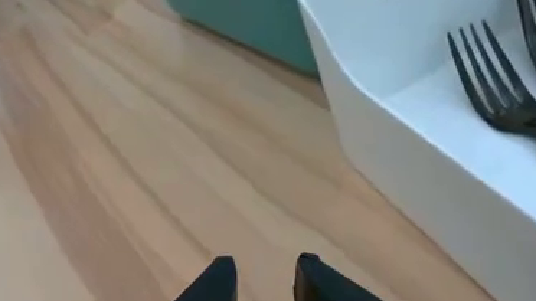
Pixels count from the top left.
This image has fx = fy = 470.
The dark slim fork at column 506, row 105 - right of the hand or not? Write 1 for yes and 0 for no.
1
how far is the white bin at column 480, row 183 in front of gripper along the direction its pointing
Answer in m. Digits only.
0.016
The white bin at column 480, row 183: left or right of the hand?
right
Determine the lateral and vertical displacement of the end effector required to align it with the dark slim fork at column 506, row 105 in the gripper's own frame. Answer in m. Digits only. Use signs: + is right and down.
[0.106, -0.022]
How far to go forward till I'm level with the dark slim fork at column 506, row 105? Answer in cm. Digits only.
9.8
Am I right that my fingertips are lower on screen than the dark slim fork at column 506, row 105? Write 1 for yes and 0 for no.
1
